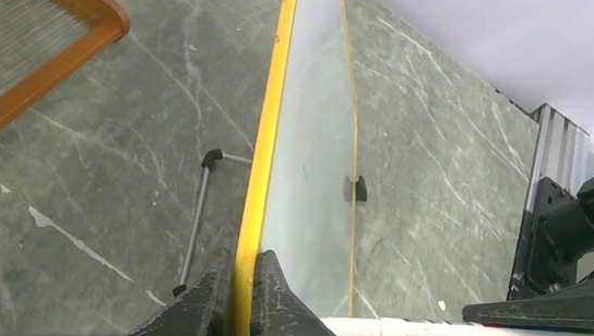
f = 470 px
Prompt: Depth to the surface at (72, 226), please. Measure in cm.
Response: ~36.3 cm.

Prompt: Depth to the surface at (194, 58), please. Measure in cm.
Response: ~52.6 cm.

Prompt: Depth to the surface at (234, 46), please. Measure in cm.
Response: ~56.5 cm.

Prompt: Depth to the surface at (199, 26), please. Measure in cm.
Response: ~55.7 cm.

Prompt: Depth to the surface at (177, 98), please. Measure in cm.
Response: ~48.3 cm.

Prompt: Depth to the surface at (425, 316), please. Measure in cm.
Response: ~46.6 cm.

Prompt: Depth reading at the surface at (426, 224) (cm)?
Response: ~54.1 cm.

